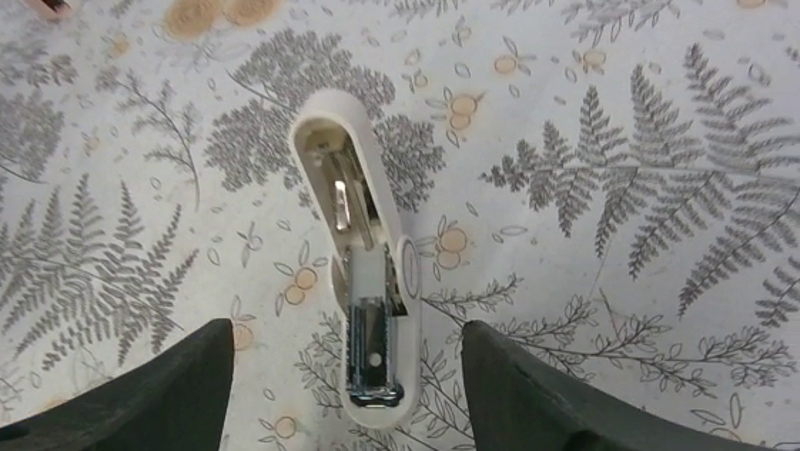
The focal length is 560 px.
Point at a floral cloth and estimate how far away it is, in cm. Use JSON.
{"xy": [576, 84], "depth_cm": 21.4}
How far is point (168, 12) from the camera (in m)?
0.323
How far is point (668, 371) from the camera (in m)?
0.170
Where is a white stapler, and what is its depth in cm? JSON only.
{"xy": [332, 137], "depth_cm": 16.6}
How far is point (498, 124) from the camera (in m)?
0.220
